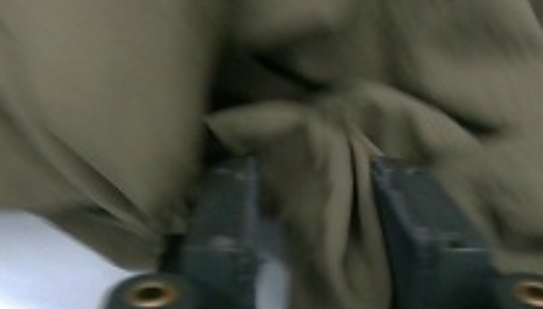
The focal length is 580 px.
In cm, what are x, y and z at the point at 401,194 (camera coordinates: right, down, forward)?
(2.1, 0.6, 9.0)

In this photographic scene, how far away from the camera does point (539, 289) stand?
71 millimetres

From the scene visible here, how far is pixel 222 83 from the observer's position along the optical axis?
131 mm

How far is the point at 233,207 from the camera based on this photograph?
8.7 cm

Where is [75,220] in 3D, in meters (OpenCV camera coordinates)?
(-0.042, 0.014, 0.121)

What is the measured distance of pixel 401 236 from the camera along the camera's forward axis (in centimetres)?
8.4

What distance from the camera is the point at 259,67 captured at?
129mm

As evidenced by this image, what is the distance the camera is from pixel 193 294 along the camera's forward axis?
0.070m

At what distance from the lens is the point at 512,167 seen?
0.363 ft

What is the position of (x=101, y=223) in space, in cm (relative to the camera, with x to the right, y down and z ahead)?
(-3.6, 1.4, 11.9)

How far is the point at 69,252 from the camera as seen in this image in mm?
126

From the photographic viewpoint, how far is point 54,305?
130 millimetres
